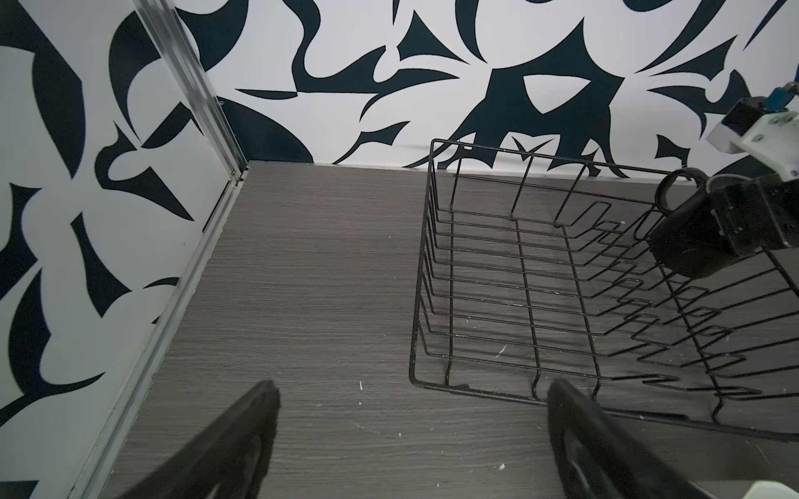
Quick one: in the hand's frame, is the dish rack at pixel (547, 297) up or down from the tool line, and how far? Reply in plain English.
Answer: The up/down offset of the dish rack at pixel (547, 297) from the tool axis, in the tool frame, is 6.8 inches down.
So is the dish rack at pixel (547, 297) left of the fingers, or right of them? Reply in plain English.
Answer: To line up with the dish rack at pixel (547, 297), the gripper must shift right.
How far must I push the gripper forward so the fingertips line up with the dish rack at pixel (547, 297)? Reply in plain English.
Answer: Ignoring sideways offset, the dish rack at pixel (547, 297) is ahead of the fingertips along the tool axis by 10.9 inches.
